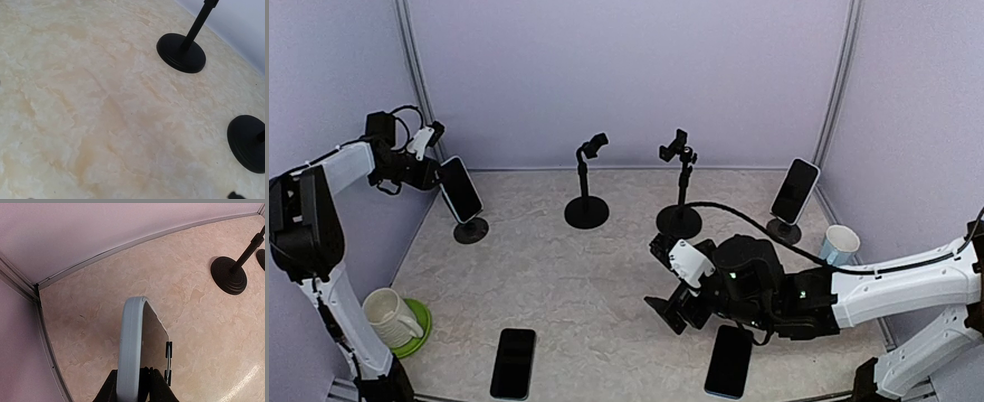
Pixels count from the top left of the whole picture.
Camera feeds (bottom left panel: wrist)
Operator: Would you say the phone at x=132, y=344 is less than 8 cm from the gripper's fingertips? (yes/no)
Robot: Yes.
